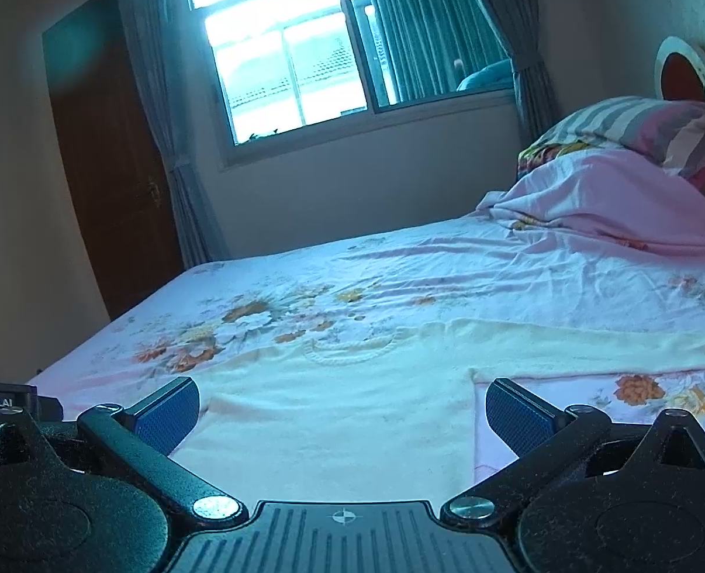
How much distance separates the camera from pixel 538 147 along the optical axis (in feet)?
4.123

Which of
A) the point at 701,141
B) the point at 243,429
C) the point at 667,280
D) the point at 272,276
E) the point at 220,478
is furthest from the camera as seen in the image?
the point at 272,276

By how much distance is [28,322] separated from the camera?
219.8 centimetres

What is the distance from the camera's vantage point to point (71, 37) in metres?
2.183

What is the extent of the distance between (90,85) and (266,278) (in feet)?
7.064

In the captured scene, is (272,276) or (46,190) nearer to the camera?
(272,276)

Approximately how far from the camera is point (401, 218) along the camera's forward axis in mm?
2221

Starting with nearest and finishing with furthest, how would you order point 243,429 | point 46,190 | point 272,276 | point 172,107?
point 243,429 < point 272,276 < point 172,107 < point 46,190

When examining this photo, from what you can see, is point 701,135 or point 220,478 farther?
point 701,135

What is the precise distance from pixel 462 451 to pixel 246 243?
7.131 ft

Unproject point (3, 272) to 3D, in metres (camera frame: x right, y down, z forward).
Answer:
(-2.134, -0.070, 2.048)

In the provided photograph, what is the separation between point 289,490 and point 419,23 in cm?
240.6

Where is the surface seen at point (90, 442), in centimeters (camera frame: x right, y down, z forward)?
(-5.4, 3.2, 7.4)

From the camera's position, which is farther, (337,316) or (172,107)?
(172,107)

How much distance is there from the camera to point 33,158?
7.610 ft

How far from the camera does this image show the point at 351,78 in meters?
2.228

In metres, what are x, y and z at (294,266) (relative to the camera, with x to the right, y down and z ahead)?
(-0.187, -0.065, 1.396)

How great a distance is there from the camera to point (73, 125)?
239.4 cm

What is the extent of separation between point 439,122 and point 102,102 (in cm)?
209.8

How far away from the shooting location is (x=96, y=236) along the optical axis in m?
2.636

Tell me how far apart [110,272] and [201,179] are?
1.015 metres

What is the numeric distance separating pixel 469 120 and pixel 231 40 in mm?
1477

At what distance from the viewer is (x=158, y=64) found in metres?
2.031
